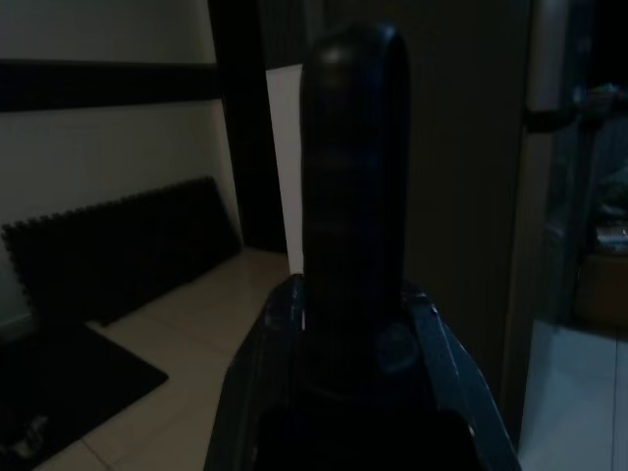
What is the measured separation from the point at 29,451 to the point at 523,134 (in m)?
1.39

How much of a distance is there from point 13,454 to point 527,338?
4.287ft

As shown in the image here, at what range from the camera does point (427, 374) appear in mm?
67

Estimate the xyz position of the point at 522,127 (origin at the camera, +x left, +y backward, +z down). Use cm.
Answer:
(-37.9, -72.0, -19.8)

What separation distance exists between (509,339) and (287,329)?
904mm

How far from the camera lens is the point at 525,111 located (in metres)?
0.71

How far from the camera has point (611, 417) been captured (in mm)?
989

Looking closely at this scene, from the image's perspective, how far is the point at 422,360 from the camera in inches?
2.70

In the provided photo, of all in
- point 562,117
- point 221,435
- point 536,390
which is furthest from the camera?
point 536,390

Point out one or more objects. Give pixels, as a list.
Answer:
- dark handle (353, 216)

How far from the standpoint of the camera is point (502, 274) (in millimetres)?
821

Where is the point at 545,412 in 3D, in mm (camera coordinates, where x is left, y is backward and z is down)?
(-597, -1019, 465)

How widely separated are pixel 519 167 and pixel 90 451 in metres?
1.24

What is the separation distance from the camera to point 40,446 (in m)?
1.05

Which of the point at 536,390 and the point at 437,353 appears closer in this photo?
the point at 437,353

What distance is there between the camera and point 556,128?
725mm

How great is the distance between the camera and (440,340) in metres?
0.07

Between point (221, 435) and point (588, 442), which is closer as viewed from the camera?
point (221, 435)
